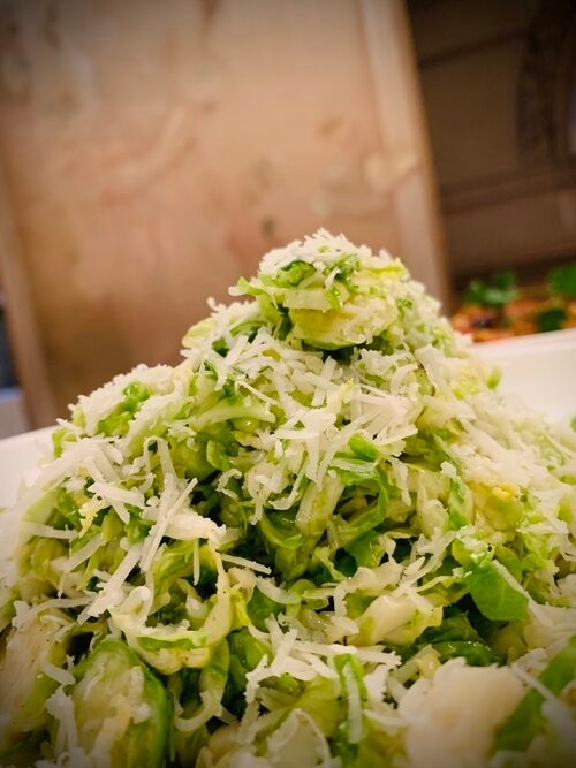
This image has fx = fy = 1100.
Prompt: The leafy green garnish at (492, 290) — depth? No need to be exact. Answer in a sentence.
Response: The photo places the leafy green garnish at (492, 290) at a depth of 0.67 m.

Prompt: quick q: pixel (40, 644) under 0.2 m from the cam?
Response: No

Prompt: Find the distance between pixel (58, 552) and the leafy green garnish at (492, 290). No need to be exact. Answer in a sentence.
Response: Pixel (58, 552) and the leafy green garnish at (492, 290) sit about 0.36 m from each other.

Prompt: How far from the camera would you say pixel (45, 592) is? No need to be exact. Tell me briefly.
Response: Along the camera's viewing axis, pixel (45, 592) is 0.41 m out.

